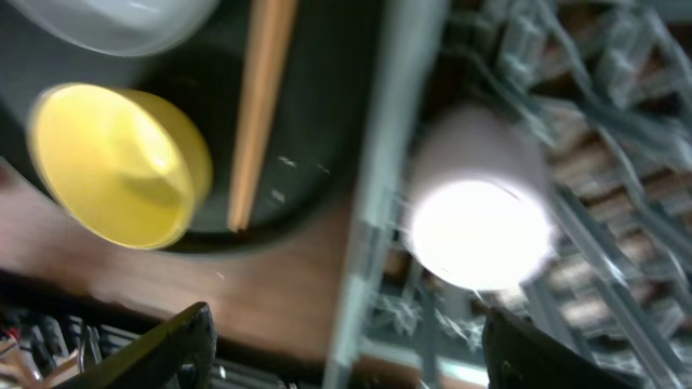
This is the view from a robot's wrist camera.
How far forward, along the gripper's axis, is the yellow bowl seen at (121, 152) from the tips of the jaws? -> 20.1 centimeters
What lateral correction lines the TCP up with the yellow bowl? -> left: 18.3 centimeters
